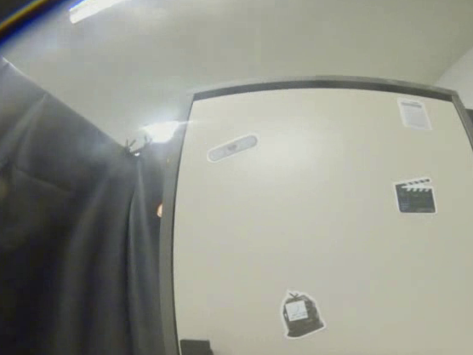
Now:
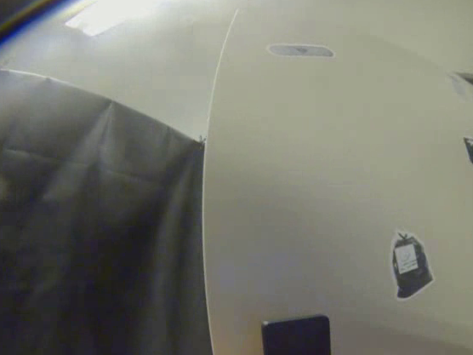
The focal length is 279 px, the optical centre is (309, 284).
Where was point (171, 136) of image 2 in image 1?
[95, 137]
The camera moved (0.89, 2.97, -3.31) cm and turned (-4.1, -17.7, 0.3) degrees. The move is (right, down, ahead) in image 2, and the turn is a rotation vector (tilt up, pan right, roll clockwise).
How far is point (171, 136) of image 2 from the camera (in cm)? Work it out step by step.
In image 1: (95, 137)
Lens distortion: too large to triangulate
Depth by eye ≈ 83.0 cm
